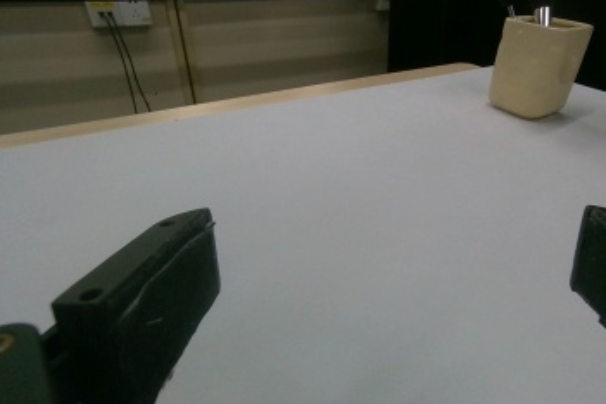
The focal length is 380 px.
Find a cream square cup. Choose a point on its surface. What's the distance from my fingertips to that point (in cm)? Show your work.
Where the fingertips would meet: at (389, 222), depth ≈ 11.4 cm
Cream square cup: at (539, 59), depth ≈ 43.2 cm
Ahead = object depth - fingertip depth = 43.2 - 11.4 = 31.8 cm
Right of the fingertips ≈ 20.1 cm
Down from the fingertips ≈ -16.7 cm
Straight-line distance = √(ahead² + right² + down²) = √(31.8² + 20.1² + (-16.7)²) = 41.2 cm
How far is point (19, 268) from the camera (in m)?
0.23
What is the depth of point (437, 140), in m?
0.41
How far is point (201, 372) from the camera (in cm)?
17.9
